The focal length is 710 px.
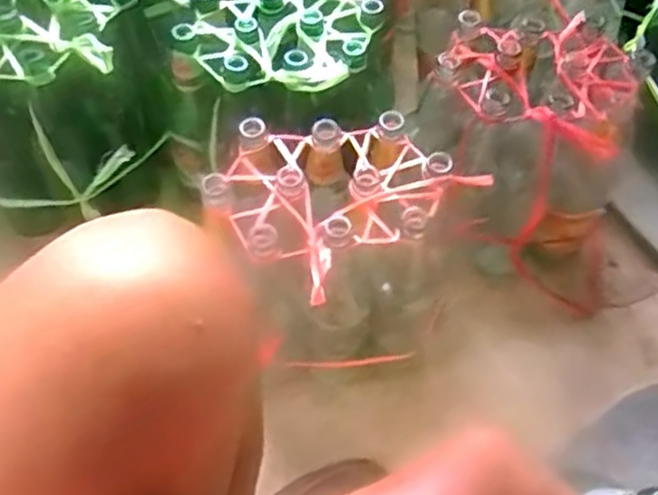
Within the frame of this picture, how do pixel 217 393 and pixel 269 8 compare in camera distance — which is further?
pixel 269 8

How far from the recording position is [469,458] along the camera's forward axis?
318 mm

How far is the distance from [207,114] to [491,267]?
40.1cm

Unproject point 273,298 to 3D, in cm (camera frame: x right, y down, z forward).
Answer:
(-5.1, 4.7, 65.9)

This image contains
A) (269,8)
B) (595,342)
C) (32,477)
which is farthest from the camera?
(595,342)

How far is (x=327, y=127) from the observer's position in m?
0.688

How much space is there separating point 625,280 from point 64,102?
2.368ft

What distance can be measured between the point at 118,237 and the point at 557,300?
0.695m

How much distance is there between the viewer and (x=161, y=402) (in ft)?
0.961

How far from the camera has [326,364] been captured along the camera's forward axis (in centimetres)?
77.9

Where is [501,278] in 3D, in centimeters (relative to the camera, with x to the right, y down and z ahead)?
(22.0, 4.0, 90.3)

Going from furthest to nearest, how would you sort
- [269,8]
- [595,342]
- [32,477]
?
[595,342]
[269,8]
[32,477]

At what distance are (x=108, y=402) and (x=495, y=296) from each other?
0.674 m

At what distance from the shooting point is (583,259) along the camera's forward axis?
36.17 inches

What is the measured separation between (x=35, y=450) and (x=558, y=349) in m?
0.704

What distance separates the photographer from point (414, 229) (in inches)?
24.59

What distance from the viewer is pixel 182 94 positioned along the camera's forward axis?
31.26 inches

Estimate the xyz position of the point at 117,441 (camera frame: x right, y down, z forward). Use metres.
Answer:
(-0.084, 0.077, 0.288)

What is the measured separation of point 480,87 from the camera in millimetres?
732

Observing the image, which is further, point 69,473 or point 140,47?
point 140,47

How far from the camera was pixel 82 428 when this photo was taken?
0.285 metres

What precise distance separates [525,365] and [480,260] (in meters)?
0.143

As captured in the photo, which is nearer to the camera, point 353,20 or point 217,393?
point 217,393
